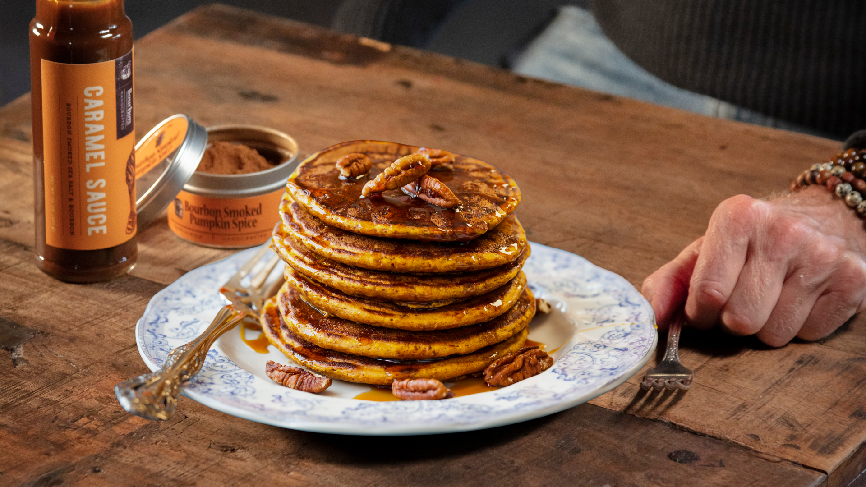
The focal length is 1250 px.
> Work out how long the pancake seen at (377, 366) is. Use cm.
12.5cm.
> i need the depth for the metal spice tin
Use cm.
75.7cm.
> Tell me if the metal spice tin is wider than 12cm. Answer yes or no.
No.
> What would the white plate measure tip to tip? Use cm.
24.6cm.
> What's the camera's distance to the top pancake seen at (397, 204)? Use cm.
60.9cm.
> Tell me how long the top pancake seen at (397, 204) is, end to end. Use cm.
11.3cm.
